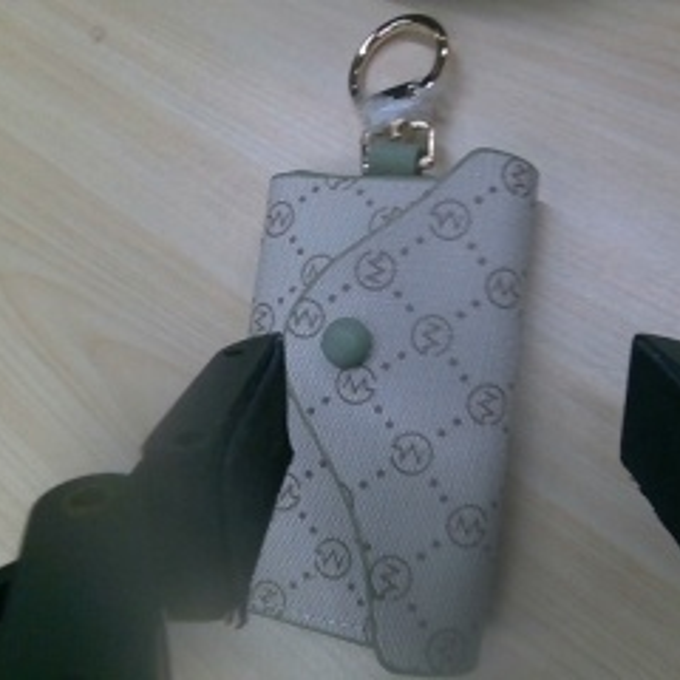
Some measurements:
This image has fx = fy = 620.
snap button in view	YES
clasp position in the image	<398, 58>
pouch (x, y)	<398, 412>
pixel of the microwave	Not in frame
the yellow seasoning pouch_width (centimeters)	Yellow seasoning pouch not visible
